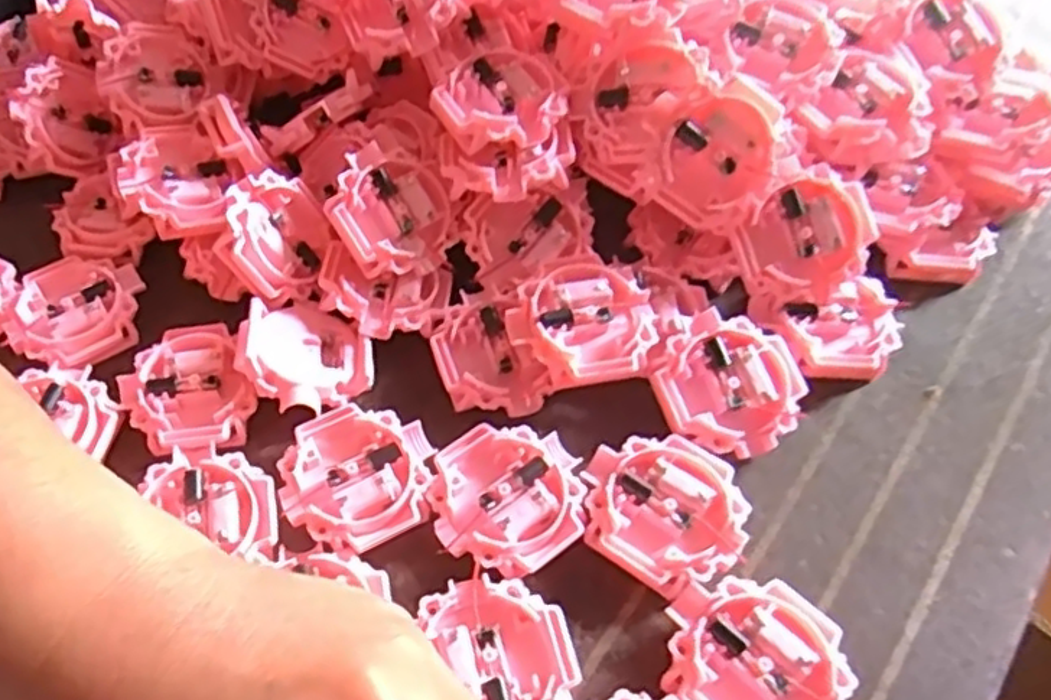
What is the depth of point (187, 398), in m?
0.30
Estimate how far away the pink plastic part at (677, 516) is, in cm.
28.2
